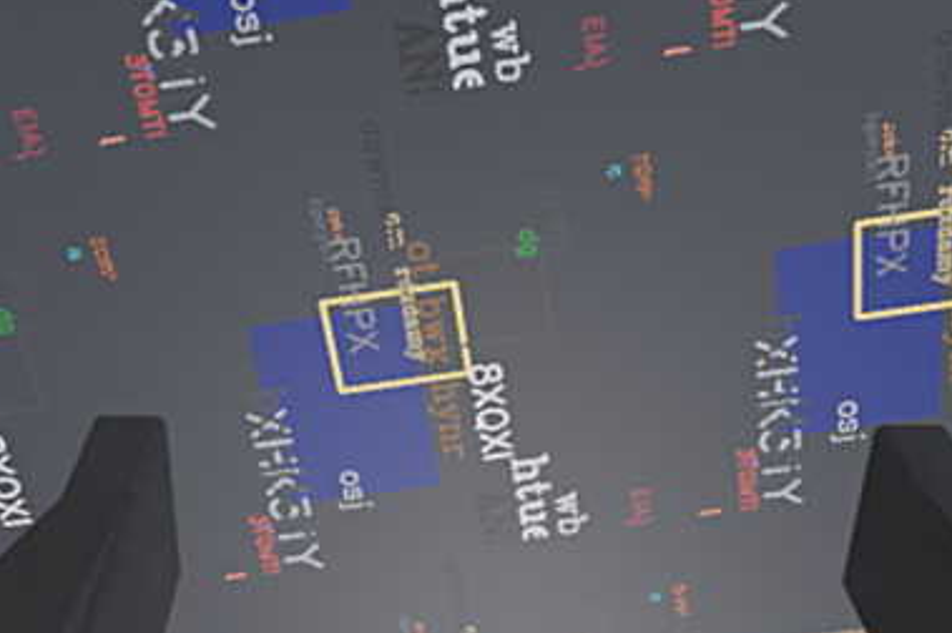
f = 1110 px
Along the gripper's pointing direction, how far is the fingertip plane from the book, in cm? Reply in plain English.
Measured along the approach axis, the fingertips are short of the book by 5.1 cm.
Along the gripper's pointing direction, how far is the fingertip plane from the spot at <307, 111>, in cm? Reply in plain English.
Measured along the approach axis, the fingertips are short of the spot at <307, 111> by 5.1 cm.
Along the gripper's pointing direction, how far is the fingertip plane from the spot at <320, 430>, in cm? Reply in plain English.
Measured along the approach axis, the fingertips are short of the spot at <320, 430> by 5.0 cm.
how much do we translate the arm in the plane at right angles to the fingers to target the spot at <307, 111>
Report lengths in cm. Reply in plain English.
Aiming the tool tip at the spot at <307, 111> without moving forward requires 2.3 cm left and 2.0 cm up.
What lateral offset do the fingertips have to make up to be aligned with the spot at <320, 430>, in cm? Reply in plain English.
To line the gripper up with the spot at <320, 430>, it needs to move 2.3 cm left.
In the end effector frame, what up/down move lines me up with the book, in cm? Reply in plain English.
From the hand camera's perspective, the book is offset from the gripper centerline by 1.7 cm up.
